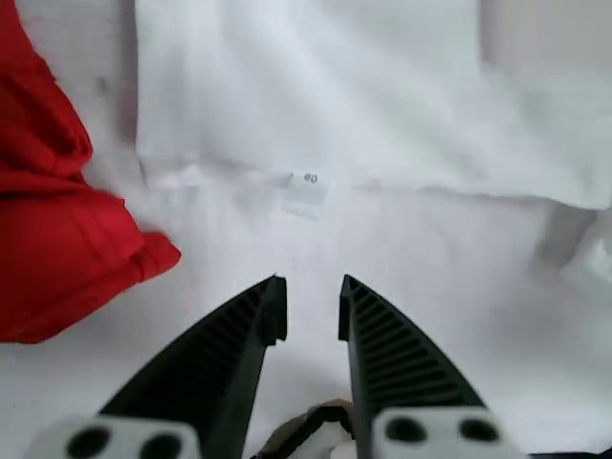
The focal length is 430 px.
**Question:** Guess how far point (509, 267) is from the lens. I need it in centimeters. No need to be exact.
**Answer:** 21 cm

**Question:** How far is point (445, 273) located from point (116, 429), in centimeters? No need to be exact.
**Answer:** 17 cm

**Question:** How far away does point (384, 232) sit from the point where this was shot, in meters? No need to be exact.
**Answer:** 0.20 m

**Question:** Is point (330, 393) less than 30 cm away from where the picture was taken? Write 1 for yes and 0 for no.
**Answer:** 1

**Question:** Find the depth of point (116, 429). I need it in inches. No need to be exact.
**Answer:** 3 in

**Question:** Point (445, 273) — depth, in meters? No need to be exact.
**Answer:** 0.21 m

